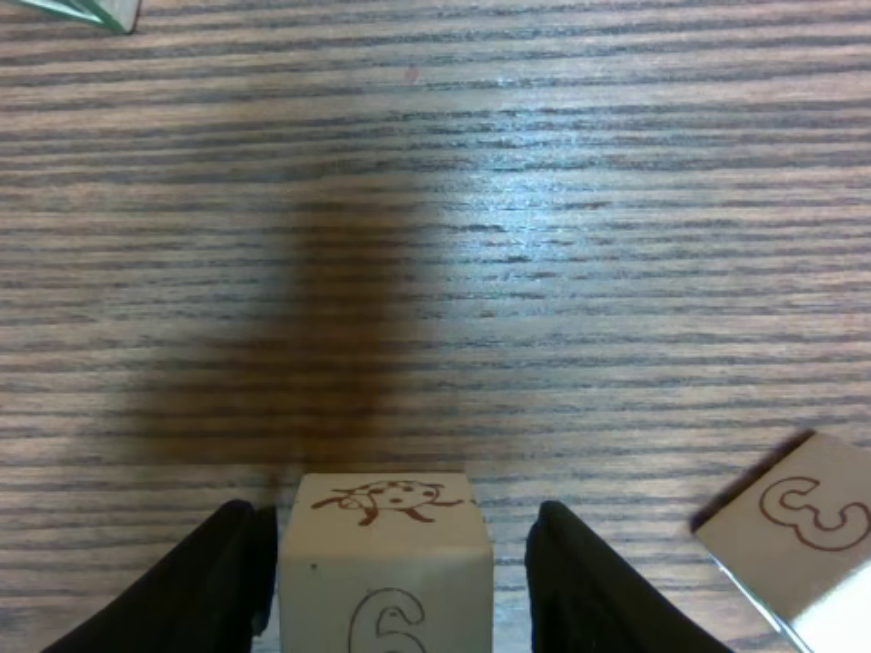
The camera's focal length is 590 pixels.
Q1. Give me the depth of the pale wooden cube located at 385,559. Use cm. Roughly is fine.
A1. 8

